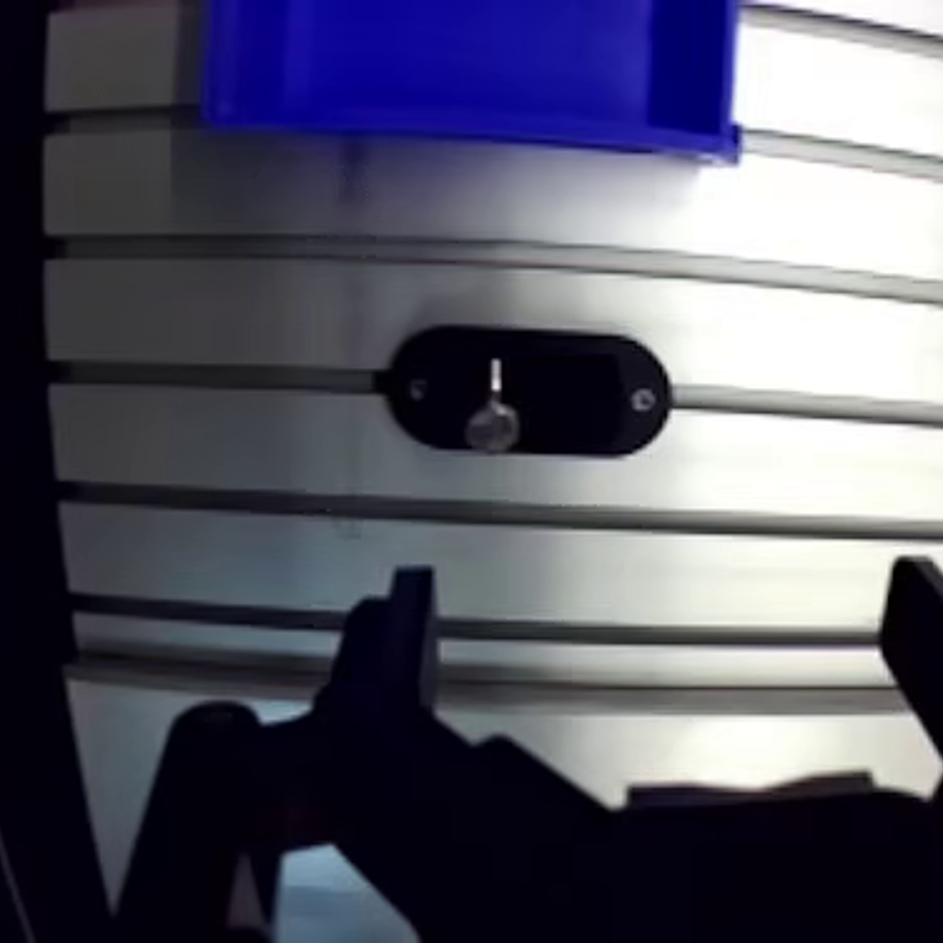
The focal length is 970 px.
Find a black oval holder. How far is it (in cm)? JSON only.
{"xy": [568, 392], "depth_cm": 34.7}
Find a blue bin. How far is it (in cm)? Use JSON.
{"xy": [465, 68], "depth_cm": 32.6}
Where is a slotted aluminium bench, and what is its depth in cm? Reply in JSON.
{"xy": [693, 540], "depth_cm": 37.7}
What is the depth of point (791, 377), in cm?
35.9
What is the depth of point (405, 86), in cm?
32.7
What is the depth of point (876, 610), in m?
0.39
